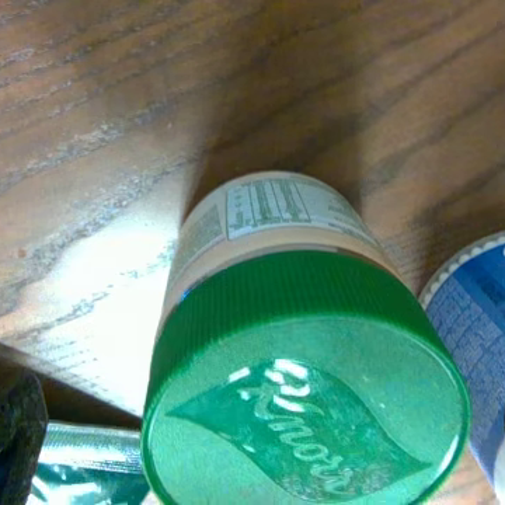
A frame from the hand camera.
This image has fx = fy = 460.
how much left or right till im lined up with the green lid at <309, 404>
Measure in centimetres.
Right: 0.8 cm

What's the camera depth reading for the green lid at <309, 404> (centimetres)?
About 8.8 cm

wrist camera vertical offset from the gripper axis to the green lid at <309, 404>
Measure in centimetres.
Up: 0.8 cm

